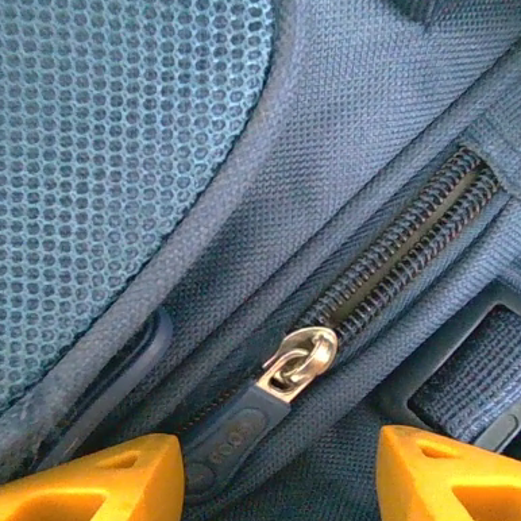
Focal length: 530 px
(1) If only the left half of the picture were kept, would the part of the backpack @ column 46, row 142 be cropped out?
Solution: No
(2) Of the gripper's right or left sides in the wrist camera view, which one has the buckle @ column 518, row 405?
Solution: Right
(3) If one sentence says the buckle @ column 518, row 405 is not left of centre and another says the buckle @ column 518, row 405 is not right of centre, which sentence is correct, the second or the first?
Solution: The first
